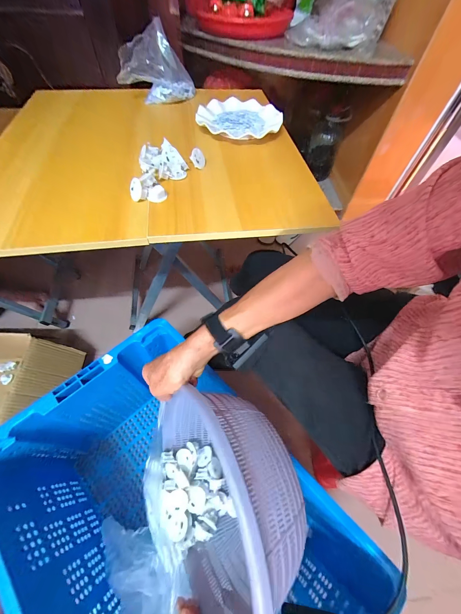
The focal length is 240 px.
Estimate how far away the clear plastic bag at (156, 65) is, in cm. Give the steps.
Endpoints: (151, 21), (192, 98)
Actual size ≈ 21.2 cm
Apparent size = √((192 − 151)² + (98 − 21)²) = 87 px
Distance = focal length × actual size ÷ apparent size = 240 × 21.2 ÷ 87 = 58.5 cm
